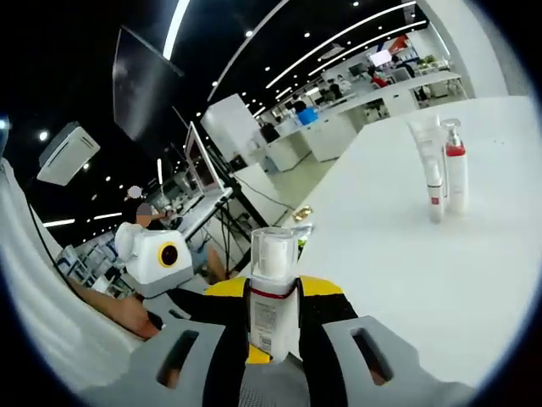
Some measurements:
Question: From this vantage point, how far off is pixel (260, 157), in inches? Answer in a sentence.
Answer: Pixel (260, 157) has a depth from the camera of 176.5 inches.

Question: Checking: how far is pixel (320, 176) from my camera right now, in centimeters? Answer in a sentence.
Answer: From where the picture was taken, pixel (320, 176) is about 269.6 centimeters away.

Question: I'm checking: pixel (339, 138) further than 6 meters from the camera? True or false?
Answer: False

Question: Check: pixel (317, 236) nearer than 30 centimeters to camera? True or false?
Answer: False

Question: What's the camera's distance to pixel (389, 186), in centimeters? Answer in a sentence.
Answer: The distance from the camera to pixel (389, 186) is 39.9 centimeters.

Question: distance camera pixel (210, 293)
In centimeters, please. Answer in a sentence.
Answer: Pixel (210, 293) is at a depth of 8.4 centimeters.

